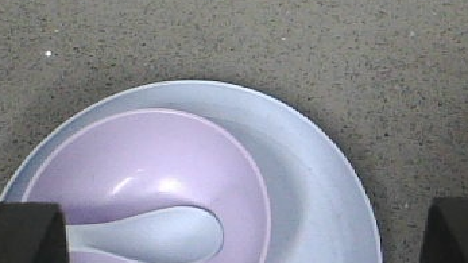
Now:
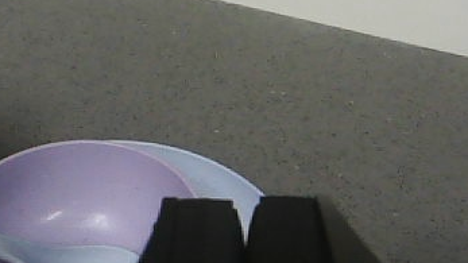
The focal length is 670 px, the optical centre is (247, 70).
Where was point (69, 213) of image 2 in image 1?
[139, 174]
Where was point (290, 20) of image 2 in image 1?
out of view
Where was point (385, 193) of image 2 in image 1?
[464, 109]
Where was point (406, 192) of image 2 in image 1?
out of view
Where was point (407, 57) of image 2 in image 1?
out of view
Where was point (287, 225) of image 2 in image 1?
on the gripper
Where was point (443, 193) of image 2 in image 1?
out of view
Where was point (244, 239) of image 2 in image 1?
on the gripper
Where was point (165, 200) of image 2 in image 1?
on the gripper
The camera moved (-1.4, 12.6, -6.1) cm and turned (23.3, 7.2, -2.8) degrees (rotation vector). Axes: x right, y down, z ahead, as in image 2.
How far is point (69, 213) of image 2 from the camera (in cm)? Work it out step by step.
Match in image 1: (139, 174)
Lens distortion: small
Without the rotation = (139, 174) rotated by (-23.3, -7.2, 2.8) degrees = (9, 491)
Parallax in y = 491 - 213 = 278 px
Pixels from centre = 491 - 70 = 421 px
Depth = (focal length * move down - pixels from centre * move ahead) / parallax = (670 * 12.6 - 421 * (-6.1)) / 278 = (8442 - (-2568.1)) / 278 = 11010.1 / 278 = 39.6 cm
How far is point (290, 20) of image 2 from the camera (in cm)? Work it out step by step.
Match in image 1: out of view, so can't triangulate
Depth by eye: about 68.6 cm
